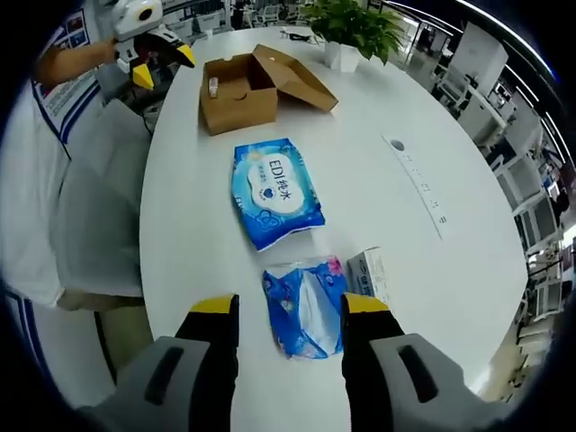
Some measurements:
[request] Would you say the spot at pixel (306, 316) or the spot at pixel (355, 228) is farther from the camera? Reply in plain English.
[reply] Of the spot at pixel (306, 316) and the spot at pixel (355, 228), the one with the larger depth is the spot at pixel (355, 228).
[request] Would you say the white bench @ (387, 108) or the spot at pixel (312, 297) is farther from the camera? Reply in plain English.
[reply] Of the white bench @ (387, 108) and the spot at pixel (312, 297), the one with the larger depth is the white bench @ (387, 108).
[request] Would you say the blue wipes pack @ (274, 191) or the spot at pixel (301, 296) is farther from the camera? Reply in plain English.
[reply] Of the blue wipes pack @ (274, 191) and the spot at pixel (301, 296), the one with the larger depth is the blue wipes pack @ (274, 191).
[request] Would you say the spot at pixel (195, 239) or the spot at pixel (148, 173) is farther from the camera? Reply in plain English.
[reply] Of the spot at pixel (195, 239) and the spot at pixel (148, 173), the one with the larger depth is the spot at pixel (148, 173).
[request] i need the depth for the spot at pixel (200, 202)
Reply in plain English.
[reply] The picture puts the spot at pixel (200, 202) at a depth of 30.7 cm.
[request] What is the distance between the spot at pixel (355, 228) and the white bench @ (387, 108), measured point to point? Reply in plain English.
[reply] Measured point to point, the spot at pixel (355, 228) and the white bench @ (387, 108) are 44.7 cm apart.
